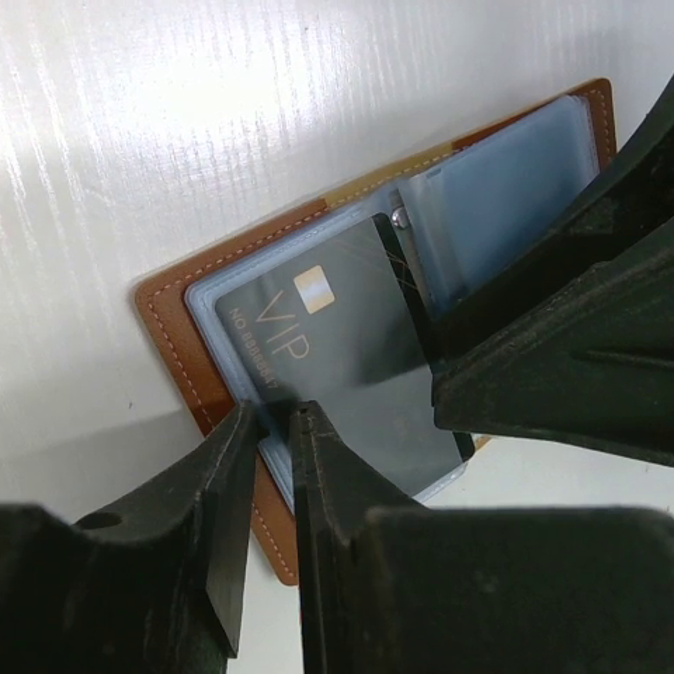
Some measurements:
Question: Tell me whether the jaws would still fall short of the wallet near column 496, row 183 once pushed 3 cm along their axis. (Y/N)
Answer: Y

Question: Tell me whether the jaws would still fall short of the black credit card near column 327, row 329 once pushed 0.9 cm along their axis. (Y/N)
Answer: Y

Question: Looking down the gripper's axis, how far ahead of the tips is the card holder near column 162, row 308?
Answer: 0.015 m forward.

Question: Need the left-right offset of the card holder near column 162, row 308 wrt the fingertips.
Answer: It comes to 0.028 m to the left.

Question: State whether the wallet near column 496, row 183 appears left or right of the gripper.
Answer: Right, that's it.

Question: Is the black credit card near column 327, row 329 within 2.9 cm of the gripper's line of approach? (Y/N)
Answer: Y

